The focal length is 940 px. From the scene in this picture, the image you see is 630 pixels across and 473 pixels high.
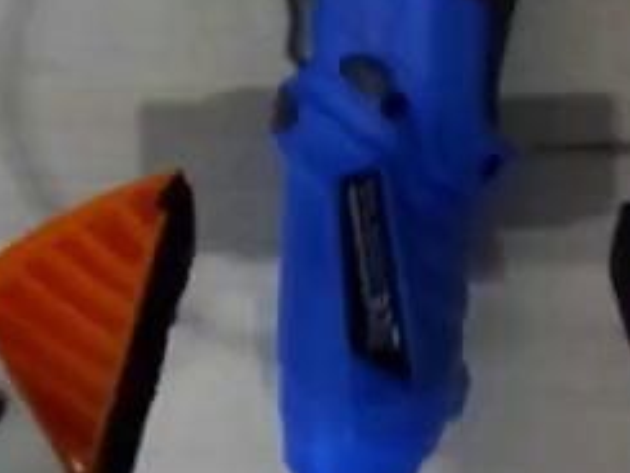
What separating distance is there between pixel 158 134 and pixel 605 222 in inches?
4.76

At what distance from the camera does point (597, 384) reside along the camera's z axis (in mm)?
268

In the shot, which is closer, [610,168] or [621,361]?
[610,168]

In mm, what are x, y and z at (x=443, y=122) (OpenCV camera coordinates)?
(28, -25, 202)

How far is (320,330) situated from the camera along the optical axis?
8.66 inches

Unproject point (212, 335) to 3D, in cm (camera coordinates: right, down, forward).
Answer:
(-2.8, 2.7, 26.9)

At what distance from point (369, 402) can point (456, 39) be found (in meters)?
0.086

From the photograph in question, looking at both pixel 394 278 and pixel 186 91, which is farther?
pixel 186 91

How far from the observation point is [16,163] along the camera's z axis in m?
0.252

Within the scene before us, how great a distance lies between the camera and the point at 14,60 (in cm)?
24.2

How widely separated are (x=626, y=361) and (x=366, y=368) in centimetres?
8.9

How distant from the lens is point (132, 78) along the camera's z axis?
0.242 m

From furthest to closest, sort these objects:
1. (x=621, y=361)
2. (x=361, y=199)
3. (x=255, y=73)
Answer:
(x=621, y=361) → (x=255, y=73) → (x=361, y=199)

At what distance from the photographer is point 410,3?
0.635 feet

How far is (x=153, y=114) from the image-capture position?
0.245m

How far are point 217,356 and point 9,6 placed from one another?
0.108 meters

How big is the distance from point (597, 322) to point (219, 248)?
0.350 feet

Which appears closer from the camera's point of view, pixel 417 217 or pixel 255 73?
pixel 417 217

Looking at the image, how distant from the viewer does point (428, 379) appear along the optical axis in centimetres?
22.2

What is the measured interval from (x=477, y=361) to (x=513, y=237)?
1.52 inches

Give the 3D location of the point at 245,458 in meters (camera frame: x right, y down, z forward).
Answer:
(-0.020, 0.065, 0.284)

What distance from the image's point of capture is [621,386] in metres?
0.267

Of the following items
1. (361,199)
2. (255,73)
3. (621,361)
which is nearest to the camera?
(361,199)
